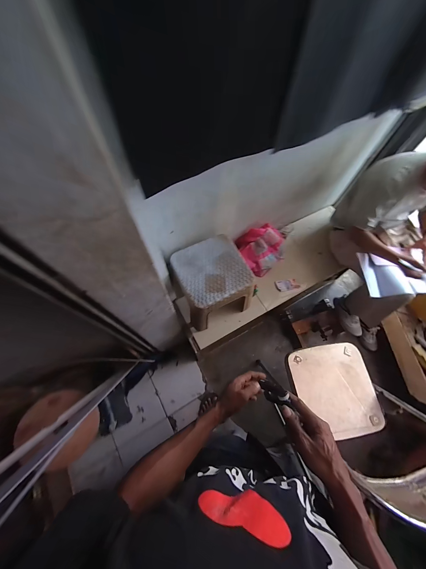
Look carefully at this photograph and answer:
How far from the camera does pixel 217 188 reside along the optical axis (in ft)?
2.73

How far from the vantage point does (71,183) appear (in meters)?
0.28

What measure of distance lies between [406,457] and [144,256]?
5.245ft

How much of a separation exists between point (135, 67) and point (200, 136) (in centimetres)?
17.7

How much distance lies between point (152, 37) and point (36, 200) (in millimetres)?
400

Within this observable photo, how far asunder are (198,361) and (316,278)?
86.8cm

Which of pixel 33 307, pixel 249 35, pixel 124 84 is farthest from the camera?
pixel 33 307

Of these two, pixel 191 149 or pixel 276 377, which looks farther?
pixel 276 377

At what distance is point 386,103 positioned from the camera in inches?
22.89

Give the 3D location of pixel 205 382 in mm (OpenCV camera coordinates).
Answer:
(-46, 581, 1300)

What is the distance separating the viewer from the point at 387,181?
33.98 inches

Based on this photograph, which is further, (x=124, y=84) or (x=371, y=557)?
(x=124, y=84)

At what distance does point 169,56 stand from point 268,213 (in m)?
0.76

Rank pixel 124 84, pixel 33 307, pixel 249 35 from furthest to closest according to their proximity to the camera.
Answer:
pixel 33 307 > pixel 249 35 > pixel 124 84

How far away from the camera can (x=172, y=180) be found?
1.680 feet

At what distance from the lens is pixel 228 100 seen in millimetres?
536

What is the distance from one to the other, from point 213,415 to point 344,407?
779mm

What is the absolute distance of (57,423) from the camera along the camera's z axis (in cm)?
74.2

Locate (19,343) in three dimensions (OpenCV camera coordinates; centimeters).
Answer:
(-63.5, 19.4, 72.1)

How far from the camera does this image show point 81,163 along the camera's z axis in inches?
10.51

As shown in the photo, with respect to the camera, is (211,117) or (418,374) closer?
(211,117)

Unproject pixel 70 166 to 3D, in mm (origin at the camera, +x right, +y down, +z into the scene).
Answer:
(-172, -142, 265)

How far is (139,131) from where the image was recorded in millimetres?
432
